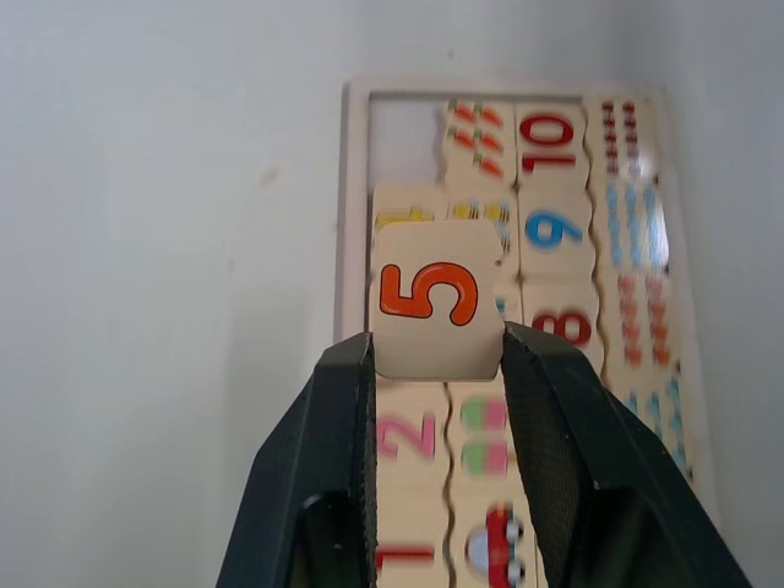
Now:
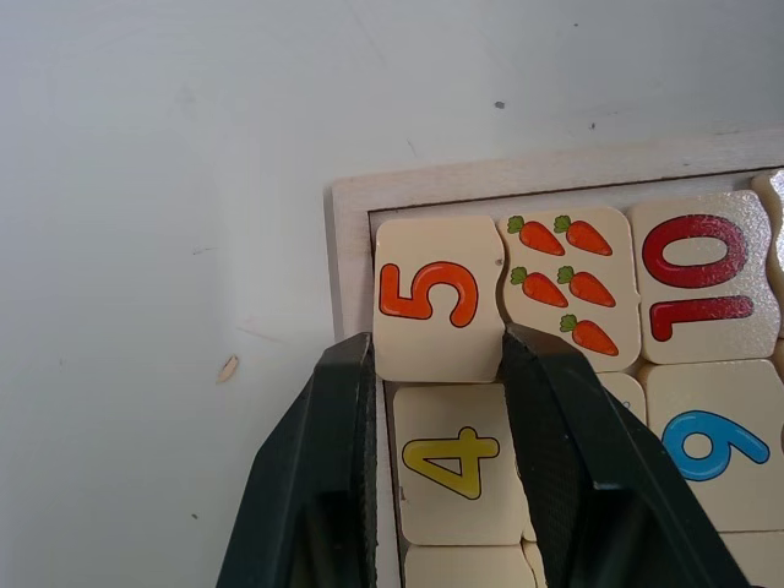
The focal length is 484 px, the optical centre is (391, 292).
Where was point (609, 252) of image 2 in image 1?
[501, 128]
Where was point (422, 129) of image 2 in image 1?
[404, 57]
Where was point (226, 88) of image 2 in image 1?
[292, 21]
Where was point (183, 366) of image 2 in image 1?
[239, 170]
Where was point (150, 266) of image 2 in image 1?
[227, 110]
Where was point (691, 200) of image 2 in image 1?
[546, 108]
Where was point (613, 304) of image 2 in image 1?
[502, 154]
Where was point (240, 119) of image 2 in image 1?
[298, 38]
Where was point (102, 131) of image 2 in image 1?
[209, 32]
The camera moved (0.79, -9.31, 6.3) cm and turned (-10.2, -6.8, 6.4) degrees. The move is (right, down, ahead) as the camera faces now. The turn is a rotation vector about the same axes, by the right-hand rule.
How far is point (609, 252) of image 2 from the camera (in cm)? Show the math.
In image 1: (501, 128)
Lens distortion: small
Without the rotation = (501, 128) rotated by (10.2, 6.8, -6.4) degrees = (549, 0)
Shift in y = 0 - 252 = -252 px
Pixels from centre = 0 - 292 = -292 px
Depth = (focal length * move down - pixels from centre * move ahead) / shift = (484 * (-9.31) - (-292) * 6.3) / (-252) = (-4506.04 - (-1839.6)) / (-252) = -2666.44 / (-252) = 10.6 cm
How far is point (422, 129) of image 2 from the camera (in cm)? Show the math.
In image 1: (404, 57)
Lens distortion: small
Without the rotation = (404, 57) rotated by (10.2, 6.8, -6.4) degrees = (432, -67)
Shift in y = -67 - 129 = -196 px
Pixels from centre = -67 - 292 = -359 px
Depth = (focal length * move down - pixels from centre * move ahead) / shift = (484 * (-9.31) - (-359) * 6.3) / (-196) = (-4506.04 - (-2261.7)) / (-196) = -2244.34 / (-196) = 11.5 cm
